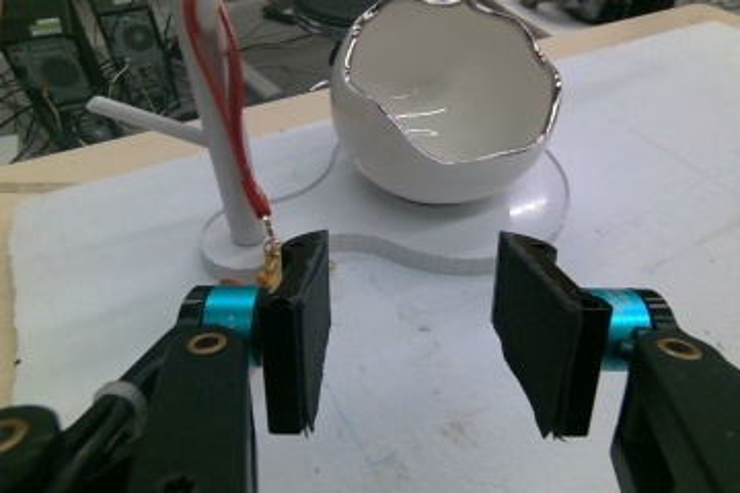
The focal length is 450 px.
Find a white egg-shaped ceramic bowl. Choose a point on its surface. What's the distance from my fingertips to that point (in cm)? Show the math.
Where the fingertips would meet: pixel (410, 271), depth: about 11.2 cm
White egg-shaped ceramic bowl: pixel (447, 81), depth: about 31.6 cm
Ahead = object depth - fingertip depth = 31.6 - 11.2 = 20.4 cm
Right of the fingertips: about 4.5 cm
Down from the fingertips: about -12.4 cm
Total distance = sqrt(ahead^2 + right^2 + down^2) = sqrt(20.4^2 + 4.5^2 + (-12.4)^2) = 24.3 cm
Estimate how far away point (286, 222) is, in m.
0.275
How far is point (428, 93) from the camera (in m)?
0.315
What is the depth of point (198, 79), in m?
0.187
